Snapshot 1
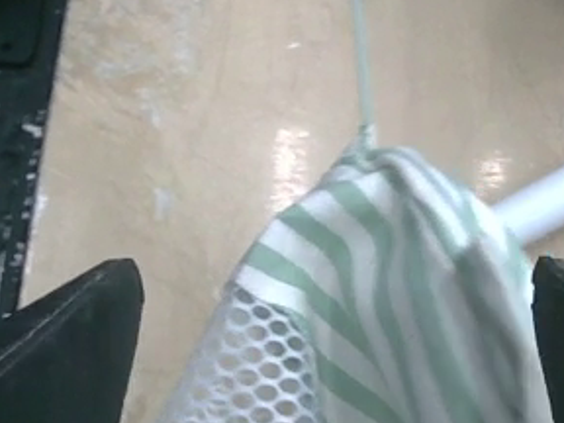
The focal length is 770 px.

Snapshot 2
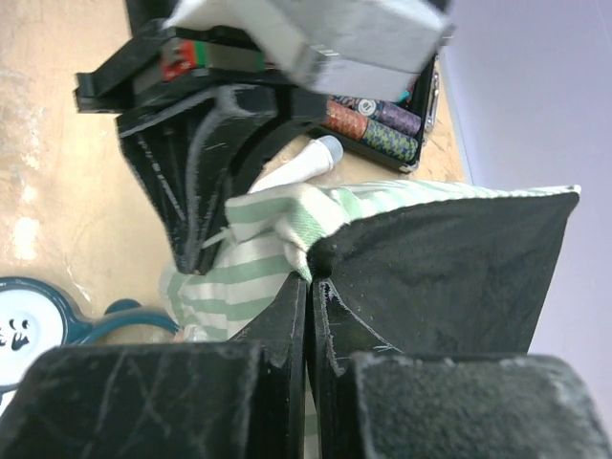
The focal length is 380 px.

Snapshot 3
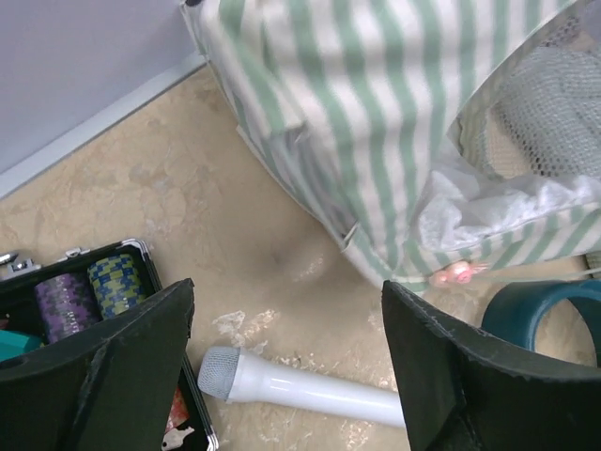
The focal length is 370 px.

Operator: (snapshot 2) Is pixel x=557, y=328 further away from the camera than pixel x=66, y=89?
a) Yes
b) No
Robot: a)
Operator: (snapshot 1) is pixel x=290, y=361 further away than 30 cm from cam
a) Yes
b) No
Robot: b)
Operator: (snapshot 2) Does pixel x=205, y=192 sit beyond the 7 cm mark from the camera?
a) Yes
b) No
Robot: a)
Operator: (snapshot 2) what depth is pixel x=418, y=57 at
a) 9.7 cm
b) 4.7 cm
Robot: a)
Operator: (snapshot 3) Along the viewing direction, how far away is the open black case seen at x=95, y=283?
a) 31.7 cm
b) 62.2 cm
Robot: a)
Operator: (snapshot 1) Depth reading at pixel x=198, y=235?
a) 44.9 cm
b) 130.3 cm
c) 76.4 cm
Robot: a)
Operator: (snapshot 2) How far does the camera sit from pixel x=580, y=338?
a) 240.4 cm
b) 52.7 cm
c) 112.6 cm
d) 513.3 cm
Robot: b)
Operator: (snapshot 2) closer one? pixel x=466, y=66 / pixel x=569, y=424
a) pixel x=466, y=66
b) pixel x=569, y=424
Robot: b)
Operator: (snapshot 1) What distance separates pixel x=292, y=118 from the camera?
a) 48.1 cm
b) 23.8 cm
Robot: a)
